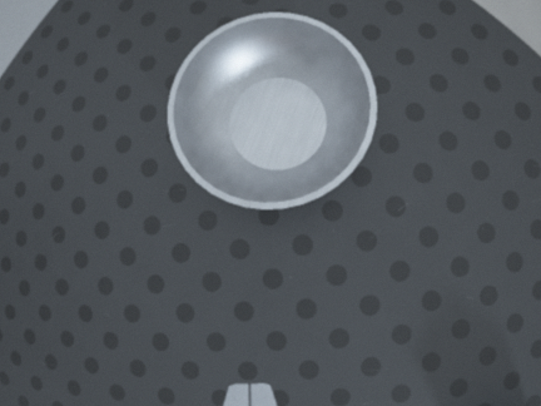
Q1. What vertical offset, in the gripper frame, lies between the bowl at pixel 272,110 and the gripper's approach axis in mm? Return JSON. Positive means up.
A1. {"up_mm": 80}

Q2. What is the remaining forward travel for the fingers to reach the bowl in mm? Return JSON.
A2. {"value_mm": 130}

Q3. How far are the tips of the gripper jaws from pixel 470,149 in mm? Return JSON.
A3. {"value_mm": 175}

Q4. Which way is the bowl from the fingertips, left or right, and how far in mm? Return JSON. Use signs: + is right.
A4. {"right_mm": 14}

